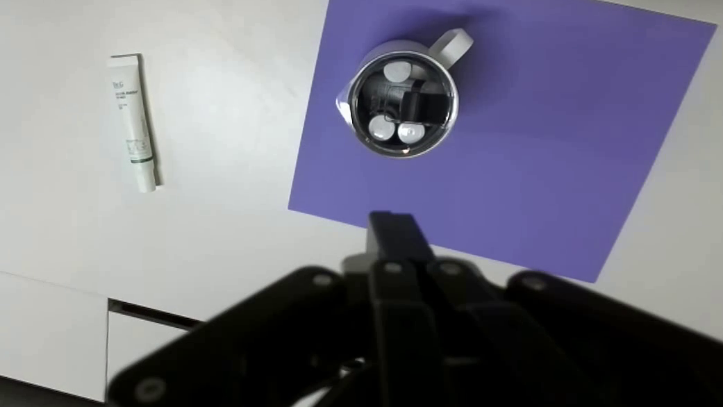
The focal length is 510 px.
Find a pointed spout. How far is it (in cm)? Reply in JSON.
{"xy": [345, 103], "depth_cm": 40.0}
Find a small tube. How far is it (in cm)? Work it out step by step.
Position in the image: (133, 118)
Endpoints: (122, 56), (143, 191)
Size in pixels = √((143 − 122)² + (191 − 56)²) = 137 px
Physical size ≈ 14.1 cm
Distance from the camera = focal length × physical size ÷ size in pixels = 510 × 14.1 ÷ 137 = 52.5 cm
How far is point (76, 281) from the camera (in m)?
0.638
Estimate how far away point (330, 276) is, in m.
0.121
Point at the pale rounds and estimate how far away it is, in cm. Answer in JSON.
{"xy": [396, 71], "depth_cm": 39.4}
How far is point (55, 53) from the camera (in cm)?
53.1
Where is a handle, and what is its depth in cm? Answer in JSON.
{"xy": [453, 47], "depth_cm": 38.9}
